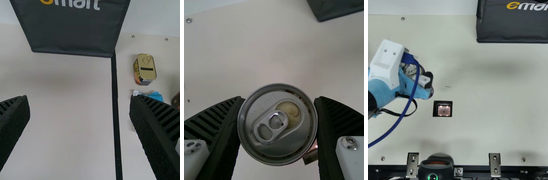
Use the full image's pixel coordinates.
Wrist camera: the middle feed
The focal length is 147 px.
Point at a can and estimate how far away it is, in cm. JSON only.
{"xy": [273, 148], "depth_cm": 9.7}
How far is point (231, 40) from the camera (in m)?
0.357
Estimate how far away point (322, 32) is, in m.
0.383
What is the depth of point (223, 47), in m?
0.350
